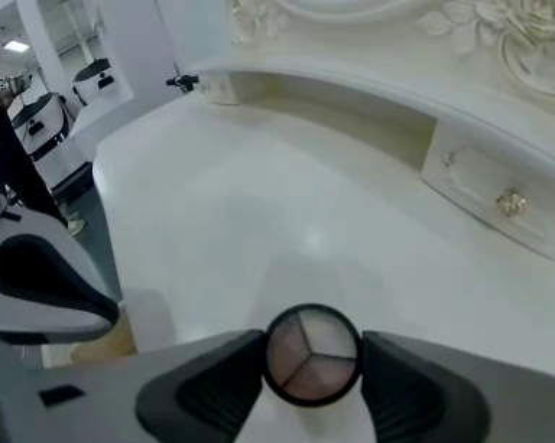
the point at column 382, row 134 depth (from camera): 26.6 cm.
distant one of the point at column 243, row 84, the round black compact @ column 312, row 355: The point at column 243, row 84.
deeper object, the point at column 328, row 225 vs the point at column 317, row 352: The point at column 328, row 225.
